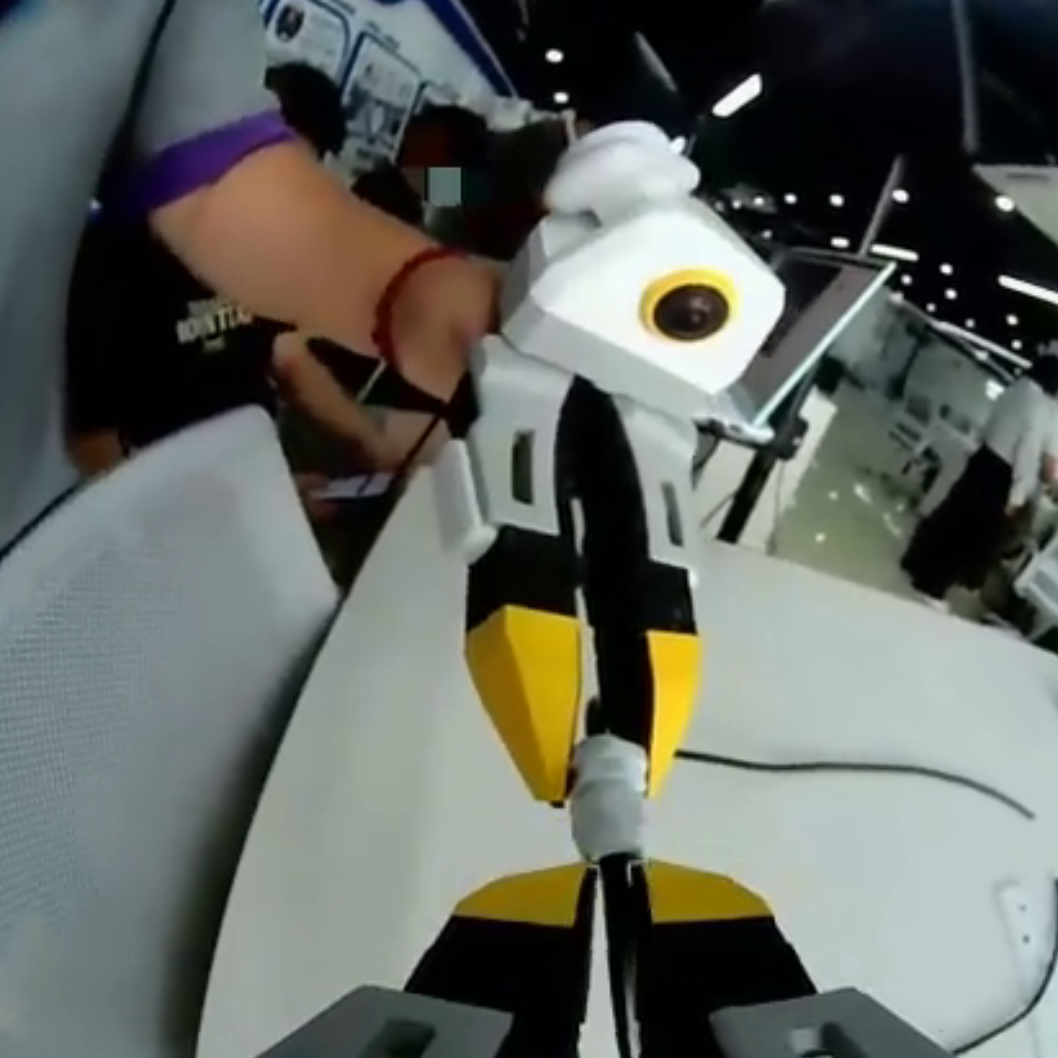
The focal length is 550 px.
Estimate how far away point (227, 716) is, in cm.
27.4
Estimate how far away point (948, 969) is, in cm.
27.4
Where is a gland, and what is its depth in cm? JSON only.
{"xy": [608, 796], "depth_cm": 11.8}
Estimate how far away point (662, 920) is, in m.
0.081
